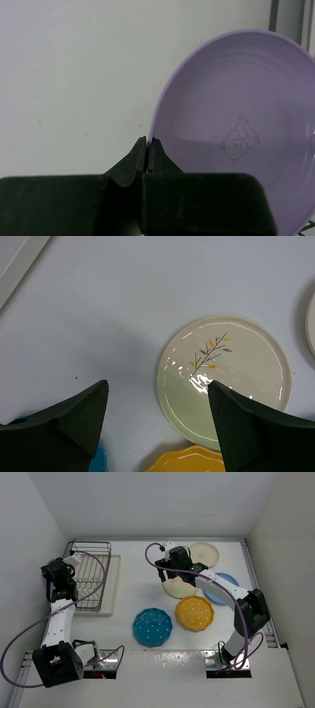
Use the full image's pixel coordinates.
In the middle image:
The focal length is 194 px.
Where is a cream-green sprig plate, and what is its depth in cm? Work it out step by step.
Pixel: (231, 378)
Opposite edges: (163, 412), (277, 343)
Size in the image = √((277 − 163)² + (412 − 343)²) = 133 px
True size ≈ 21.2 cm
Distance = focal length × true size / size in the image = 194 × 21.2 / 133 = 30.9 cm
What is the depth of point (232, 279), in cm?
32.1
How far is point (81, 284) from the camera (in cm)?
32.1
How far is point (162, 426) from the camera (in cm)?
30.9
